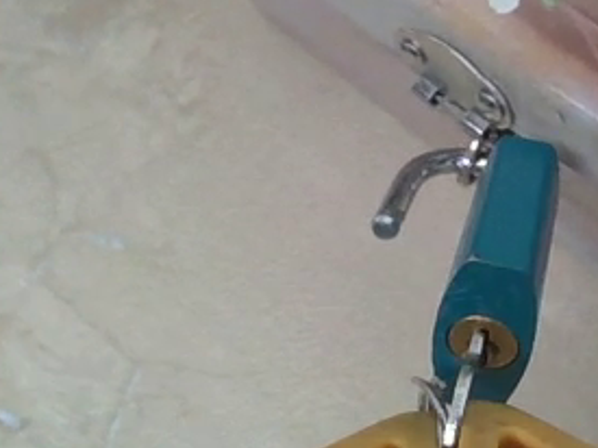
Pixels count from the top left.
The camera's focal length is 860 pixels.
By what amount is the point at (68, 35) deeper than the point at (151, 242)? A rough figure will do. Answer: 4 cm.
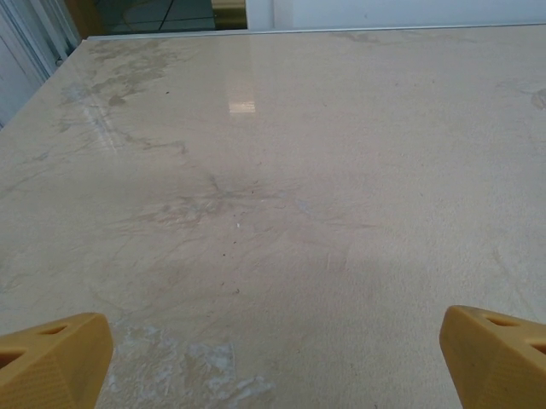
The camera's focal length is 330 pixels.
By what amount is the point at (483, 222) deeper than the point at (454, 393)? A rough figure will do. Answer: 6 cm.
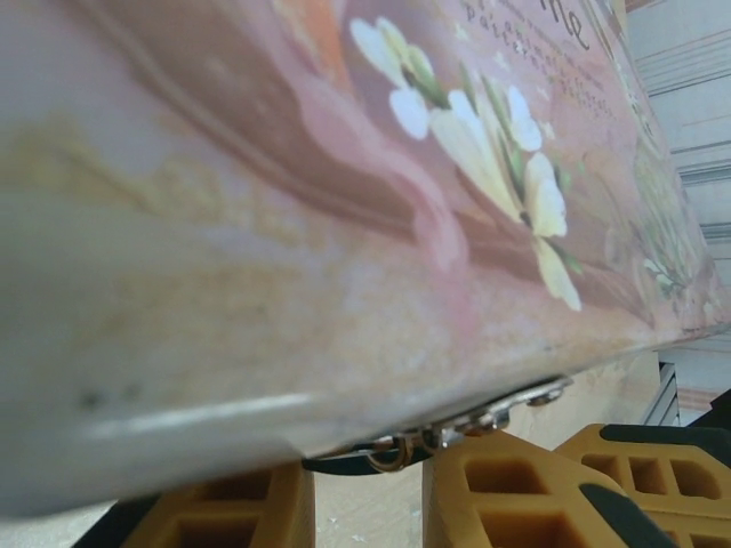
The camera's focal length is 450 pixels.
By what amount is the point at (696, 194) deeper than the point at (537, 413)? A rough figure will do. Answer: 22 cm.
